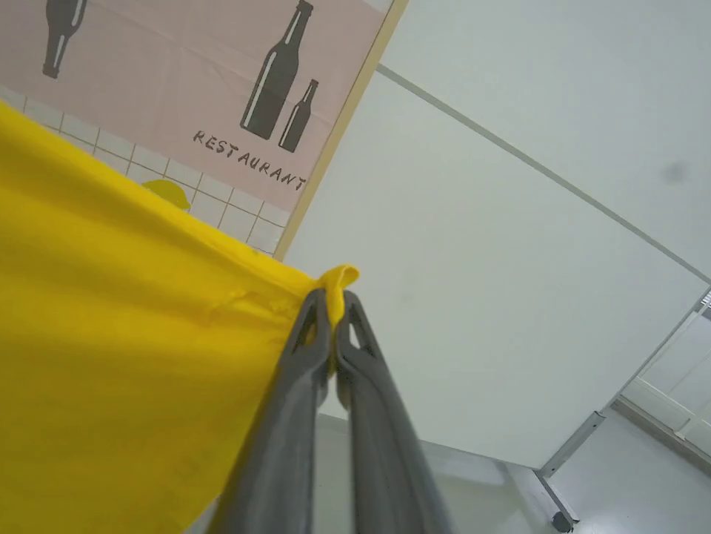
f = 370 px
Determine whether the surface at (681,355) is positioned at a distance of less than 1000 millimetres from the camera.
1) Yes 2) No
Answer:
2
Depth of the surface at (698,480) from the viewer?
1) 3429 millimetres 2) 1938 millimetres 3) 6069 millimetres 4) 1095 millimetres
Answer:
2
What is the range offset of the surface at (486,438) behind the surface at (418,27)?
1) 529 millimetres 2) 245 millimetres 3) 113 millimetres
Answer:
1
